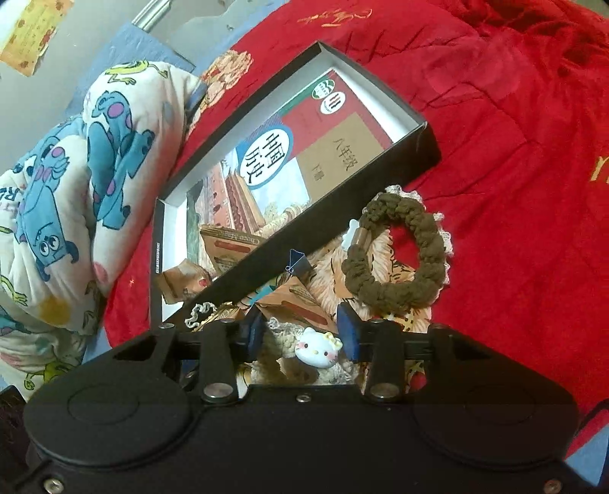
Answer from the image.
Question: Does the white cat charm stretch wider than 3 cm? Write 1 for yes and 0 for no.
Answer: 0

Question: Looking at this photo, what's the depth of the brown scrunchie, in centimetres? Number only.
Answer: 17.0

Question: farther from camera: the box or the white cat charm?
Answer: box

